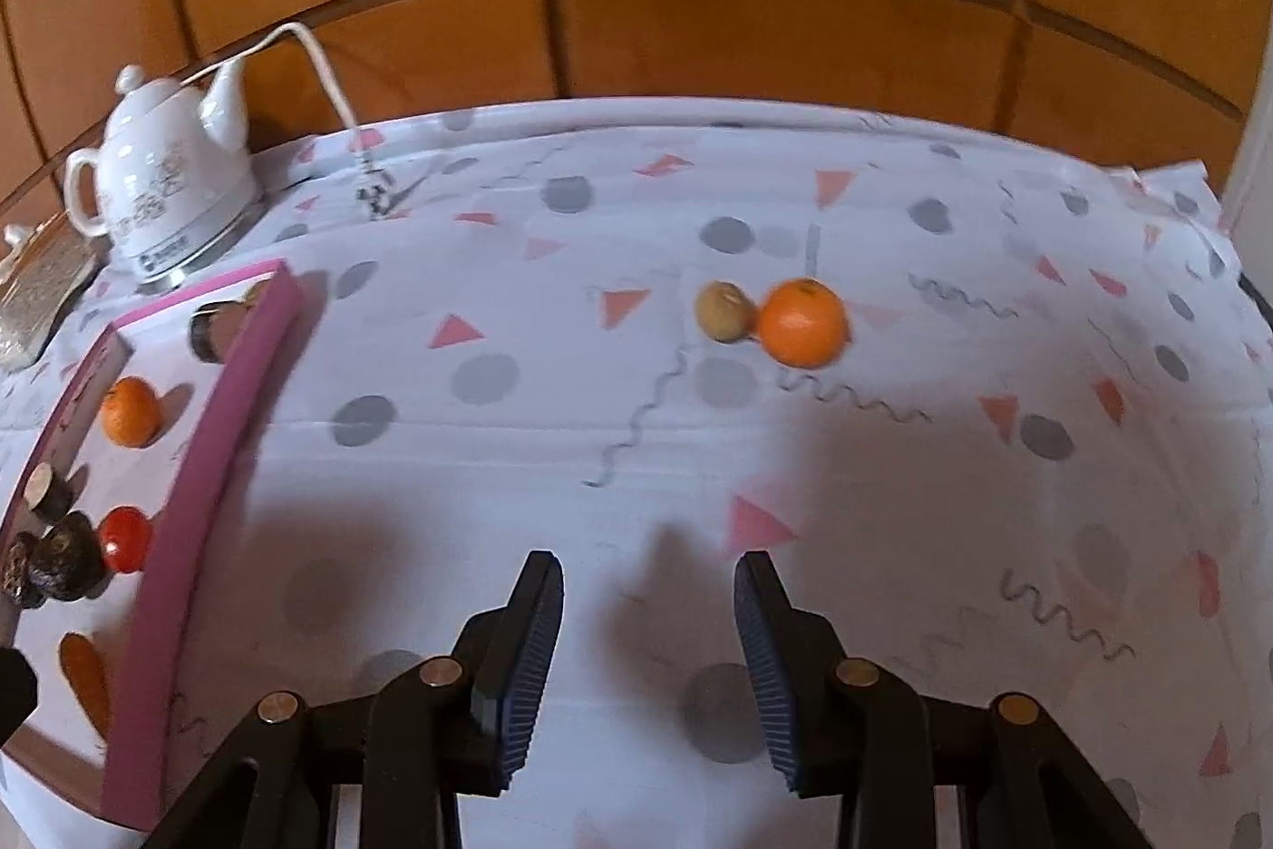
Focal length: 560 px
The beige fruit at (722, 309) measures 2.9 centimeters across.
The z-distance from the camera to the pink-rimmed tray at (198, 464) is 17.9 centimeters.
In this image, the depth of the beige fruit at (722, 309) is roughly 24.4 centimeters.
